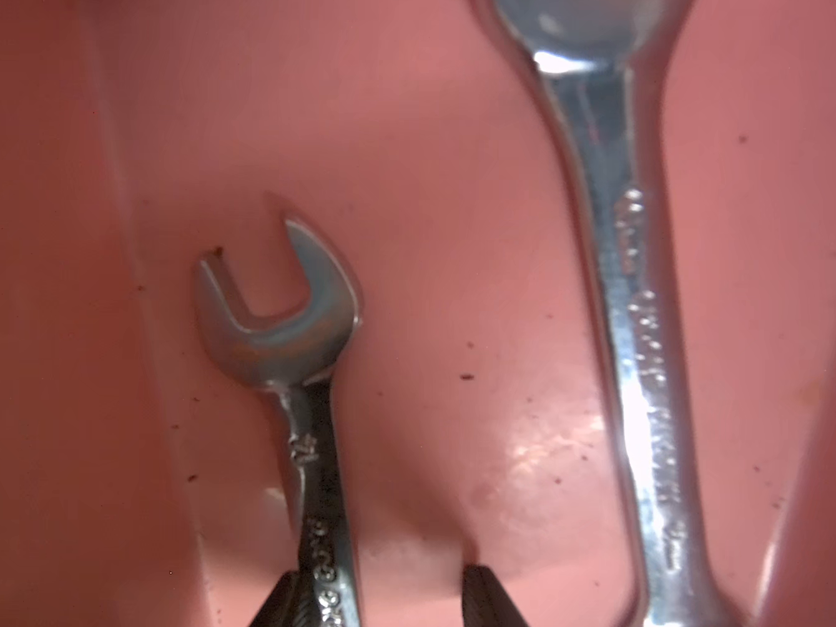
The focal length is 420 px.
(1) up or down in the cam view to aim at the big silver metal wrench seen at column 592, row 33
Solution: Up.
(2) How far to go forward till I'm level with the big silver metal wrench seen at column 592, row 33? Report lengths in mm.
Solution: I'd say 16 mm.
(3) Would a move to the left bring the gripper in line with the big silver metal wrench seen at column 592, row 33? Reply YES or NO.
Solution: NO
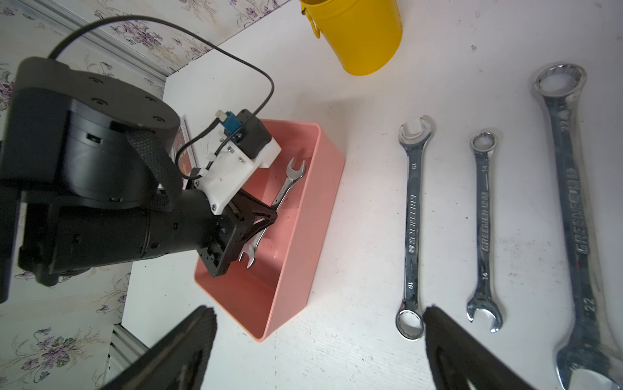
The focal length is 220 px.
(4) up or down in the cam view to aim at the small thin wrench seen at column 414, row 141
Solution: Up.
(5) How far to go forward till I'm level with the open-ended spanner seen at column 483, row 142? Report lengths in mm.
Solution: I'd say 165 mm.
(6) Would a move to the left bring the gripper in line with the small thin wrench seen at column 414, row 141? Reply YES or NO.
Solution: NO
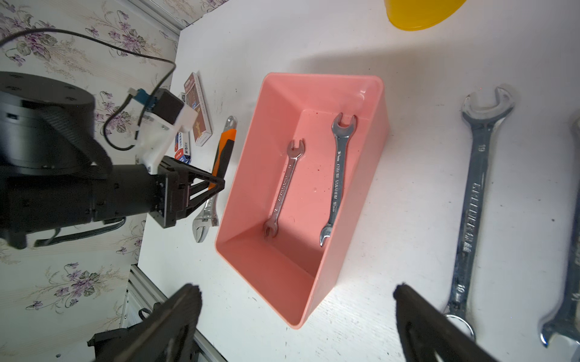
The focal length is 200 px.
(7) up or down in the cam view to aim at the open-ended spanner seen at column 484, row 119
Solution: Up.
(8) How far to go forward till I'm level with the salmon-pink storage box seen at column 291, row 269? Report lengths in mm.
Solution: I'd say 141 mm.
(9) Would a move to the left bring the gripper in line with the open-ended spanner seen at column 484, row 119? Reply YES or NO.
Solution: NO
